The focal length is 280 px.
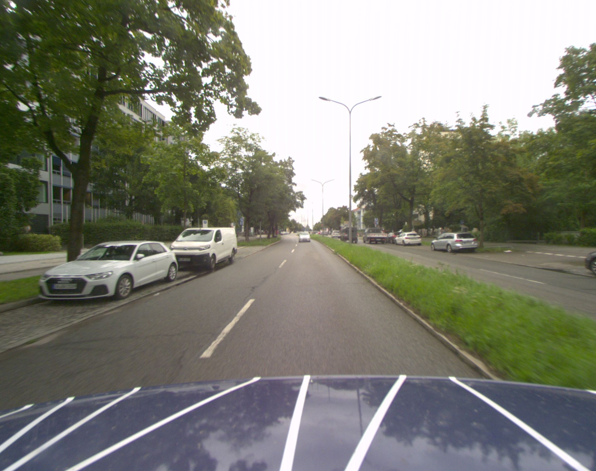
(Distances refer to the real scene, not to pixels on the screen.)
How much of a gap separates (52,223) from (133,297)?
30.9 m

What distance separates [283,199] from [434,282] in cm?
3615

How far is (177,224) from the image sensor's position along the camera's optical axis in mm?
45112

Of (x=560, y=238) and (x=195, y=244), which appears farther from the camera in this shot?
(x=560, y=238)

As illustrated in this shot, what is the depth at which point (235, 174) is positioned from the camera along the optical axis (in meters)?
31.6

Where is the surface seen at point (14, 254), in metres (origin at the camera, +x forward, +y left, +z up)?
(19.36, 18.66, -1.26)

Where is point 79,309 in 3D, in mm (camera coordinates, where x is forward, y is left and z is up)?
(6837, 5108, -1737)

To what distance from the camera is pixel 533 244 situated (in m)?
23.8

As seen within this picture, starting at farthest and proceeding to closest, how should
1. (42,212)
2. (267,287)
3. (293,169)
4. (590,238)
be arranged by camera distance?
(293,169) → (42,212) → (590,238) → (267,287)

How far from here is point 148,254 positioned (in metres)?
8.60

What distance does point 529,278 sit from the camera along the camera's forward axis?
9610 millimetres

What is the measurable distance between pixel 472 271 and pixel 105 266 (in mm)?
12569

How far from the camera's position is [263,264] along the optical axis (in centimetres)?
1486

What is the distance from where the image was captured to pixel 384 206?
1914 inches

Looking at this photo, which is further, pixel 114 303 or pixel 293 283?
pixel 293 283

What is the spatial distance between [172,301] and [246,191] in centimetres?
2898

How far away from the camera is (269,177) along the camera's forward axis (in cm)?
3142

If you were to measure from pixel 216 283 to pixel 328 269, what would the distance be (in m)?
4.58

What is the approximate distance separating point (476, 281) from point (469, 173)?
45.8 ft

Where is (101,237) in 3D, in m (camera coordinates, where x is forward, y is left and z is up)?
(29.22, 19.74, -0.17)

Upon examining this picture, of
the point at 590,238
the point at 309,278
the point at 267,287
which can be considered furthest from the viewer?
the point at 590,238

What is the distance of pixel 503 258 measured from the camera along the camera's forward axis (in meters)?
15.9
